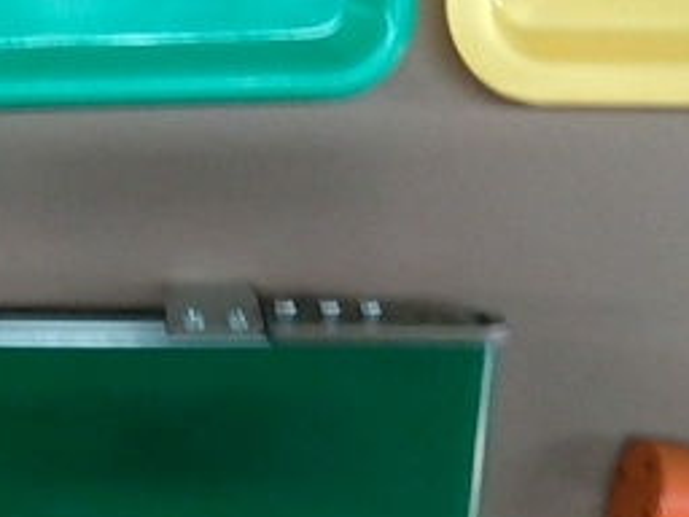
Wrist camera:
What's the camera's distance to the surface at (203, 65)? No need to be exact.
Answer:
37 cm.
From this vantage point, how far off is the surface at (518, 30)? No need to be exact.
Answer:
40 cm.
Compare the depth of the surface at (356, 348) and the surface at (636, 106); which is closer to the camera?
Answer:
The surface at (356, 348).
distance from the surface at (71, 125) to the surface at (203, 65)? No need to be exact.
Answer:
6 cm.
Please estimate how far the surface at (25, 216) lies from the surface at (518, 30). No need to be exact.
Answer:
20 cm.
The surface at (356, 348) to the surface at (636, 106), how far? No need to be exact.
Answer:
15 cm.
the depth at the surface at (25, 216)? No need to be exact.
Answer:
40 cm.
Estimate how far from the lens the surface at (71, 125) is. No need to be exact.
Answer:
39 cm.
